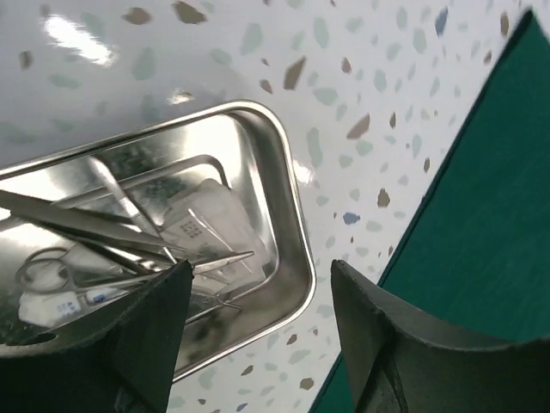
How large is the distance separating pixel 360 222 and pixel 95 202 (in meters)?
0.214

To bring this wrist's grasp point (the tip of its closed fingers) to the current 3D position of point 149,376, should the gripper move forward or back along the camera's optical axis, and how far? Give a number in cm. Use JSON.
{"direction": "back", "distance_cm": 5.1}

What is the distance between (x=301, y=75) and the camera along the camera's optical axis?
0.241 meters

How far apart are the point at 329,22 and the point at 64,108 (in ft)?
0.599

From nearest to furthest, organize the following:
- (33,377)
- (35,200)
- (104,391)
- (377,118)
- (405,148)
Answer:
(33,377), (104,391), (35,200), (377,118), (405,148)

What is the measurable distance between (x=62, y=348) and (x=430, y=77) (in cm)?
32.4

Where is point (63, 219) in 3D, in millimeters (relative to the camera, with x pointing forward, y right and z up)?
(193, -126, -6)

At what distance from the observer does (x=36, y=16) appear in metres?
0.170

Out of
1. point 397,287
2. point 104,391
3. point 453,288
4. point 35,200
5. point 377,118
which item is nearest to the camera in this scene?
point 104,391

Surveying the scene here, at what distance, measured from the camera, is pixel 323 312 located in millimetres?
321

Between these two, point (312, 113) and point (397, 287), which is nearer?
point (312, 113)

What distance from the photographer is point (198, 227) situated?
0.226 meters

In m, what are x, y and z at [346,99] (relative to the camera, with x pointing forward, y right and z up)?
(0.263, 0.052, 0.086)

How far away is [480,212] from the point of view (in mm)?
382

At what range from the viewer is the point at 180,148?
0.220 metres

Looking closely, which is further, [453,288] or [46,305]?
[453,288]

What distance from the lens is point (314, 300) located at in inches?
12.27

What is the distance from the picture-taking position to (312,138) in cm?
26.0

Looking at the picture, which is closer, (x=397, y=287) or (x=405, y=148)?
(x=405, y=148)

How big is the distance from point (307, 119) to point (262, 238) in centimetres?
9.8

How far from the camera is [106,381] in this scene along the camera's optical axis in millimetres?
73

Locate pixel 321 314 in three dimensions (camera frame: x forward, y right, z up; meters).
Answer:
(0.320, 0.039, -0.100)

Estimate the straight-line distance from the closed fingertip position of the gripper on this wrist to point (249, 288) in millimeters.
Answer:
123

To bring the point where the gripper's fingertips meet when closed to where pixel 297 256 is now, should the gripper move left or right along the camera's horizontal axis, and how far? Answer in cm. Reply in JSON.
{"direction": "right", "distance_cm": 2.1}

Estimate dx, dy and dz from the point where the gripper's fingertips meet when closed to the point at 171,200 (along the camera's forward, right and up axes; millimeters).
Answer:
(73, -64, 30)

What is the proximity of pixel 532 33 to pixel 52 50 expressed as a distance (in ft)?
1.348

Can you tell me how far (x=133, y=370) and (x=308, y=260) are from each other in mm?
161
